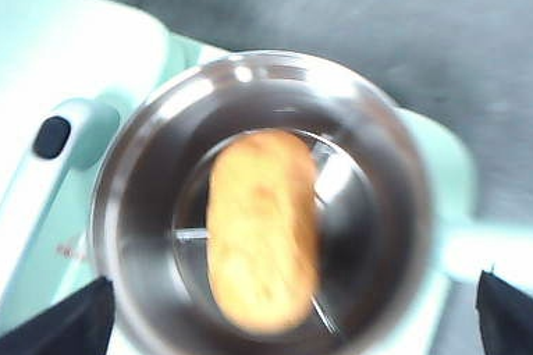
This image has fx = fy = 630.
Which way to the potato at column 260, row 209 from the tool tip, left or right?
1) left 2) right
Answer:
1) left
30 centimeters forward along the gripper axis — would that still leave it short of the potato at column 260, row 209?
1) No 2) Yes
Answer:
1) No
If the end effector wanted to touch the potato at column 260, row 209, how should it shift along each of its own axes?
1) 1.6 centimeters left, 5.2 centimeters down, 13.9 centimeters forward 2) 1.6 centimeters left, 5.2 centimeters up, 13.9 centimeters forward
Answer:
1) 1.6 centimeters left, 5.2 centimeters down, 13.9 centimeters forward
